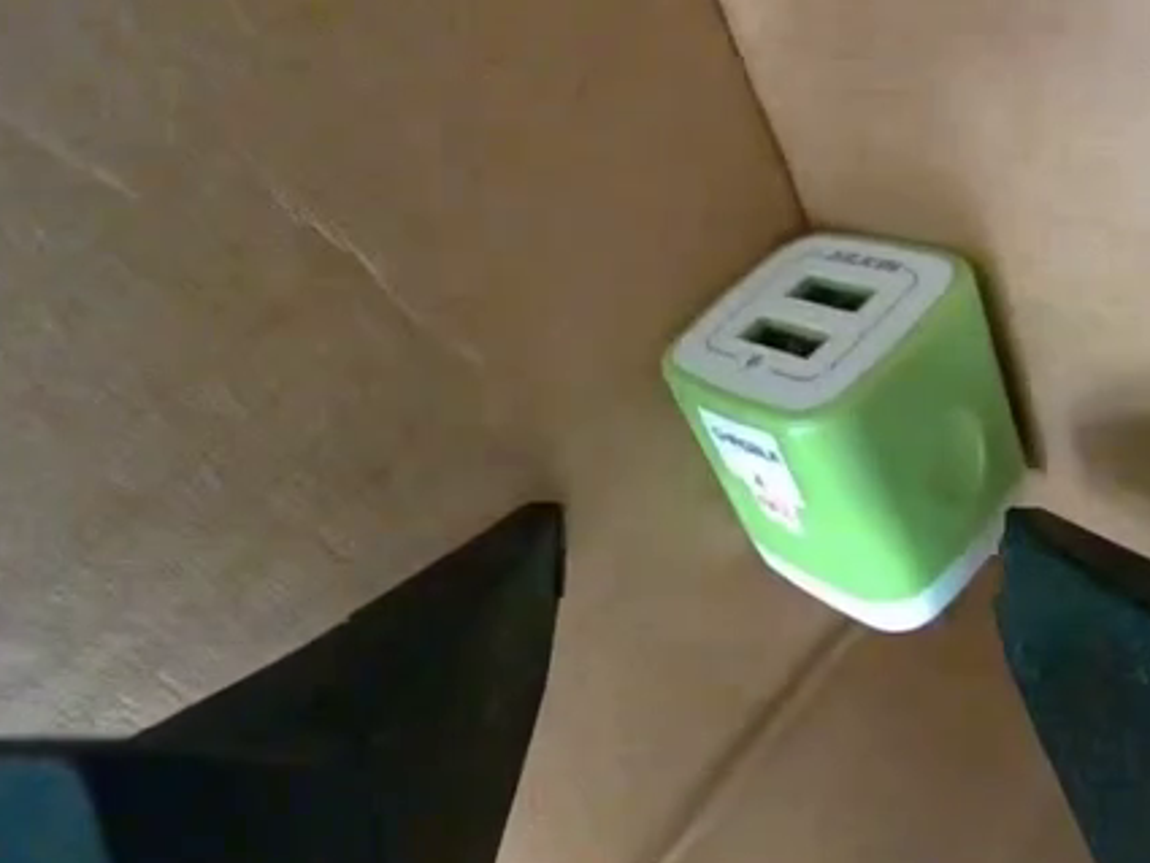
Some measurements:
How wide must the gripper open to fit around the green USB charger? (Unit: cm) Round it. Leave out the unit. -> 4
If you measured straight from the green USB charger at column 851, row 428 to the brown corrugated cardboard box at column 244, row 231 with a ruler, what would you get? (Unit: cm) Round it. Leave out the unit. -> 6
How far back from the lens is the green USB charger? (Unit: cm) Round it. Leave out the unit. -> 9
